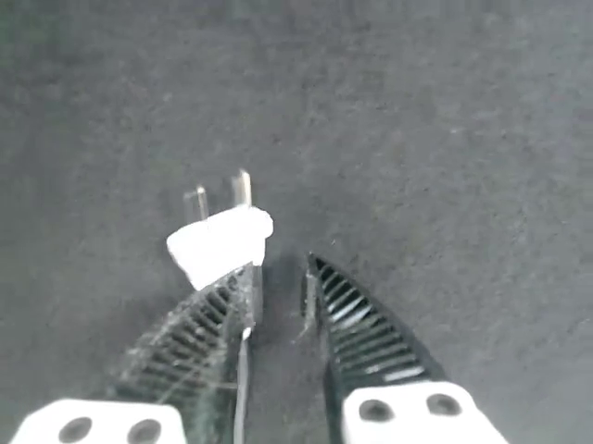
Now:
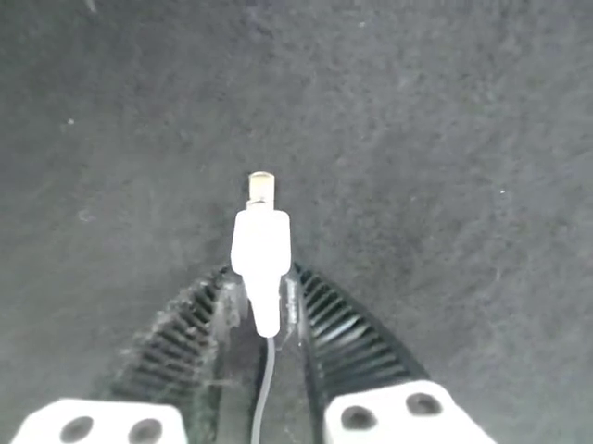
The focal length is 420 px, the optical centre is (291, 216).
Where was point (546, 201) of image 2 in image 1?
[375, 248]
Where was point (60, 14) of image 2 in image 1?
out of view
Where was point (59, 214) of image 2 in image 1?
out of view
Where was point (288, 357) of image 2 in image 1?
hidden
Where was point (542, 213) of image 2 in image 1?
[374, 259]
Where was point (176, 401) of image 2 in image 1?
on the gripper
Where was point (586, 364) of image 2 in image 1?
hidden
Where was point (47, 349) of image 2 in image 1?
out of view
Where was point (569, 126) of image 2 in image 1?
[385, 181]
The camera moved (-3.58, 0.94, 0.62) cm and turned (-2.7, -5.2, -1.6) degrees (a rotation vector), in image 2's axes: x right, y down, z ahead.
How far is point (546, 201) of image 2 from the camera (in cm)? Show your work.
Match in image 1: (375, 248)
Lens distortion: small
With the camera's turn undone = (375, 248) rotated by (2.7, 5.2, 1.6) degrees = (415, 232)
Parallax in x = 415 − 546 = -131 px
Pixels from centre = 415 − 291 = 124 px
Depth = (focal length × move right − pixels from centre × move ahead) ÷ parallax = (420 × (-3.58) − 124 × 0.62) ÷ (-131) = (-1503.6 − 76.88) ÷ (-131) = -1580.48 ÷ (-131) = 12.1 cm
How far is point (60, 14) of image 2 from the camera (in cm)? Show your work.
Match in image 1: out of view, so can't triangulate
Depth by eye ≈ 9.4 cm
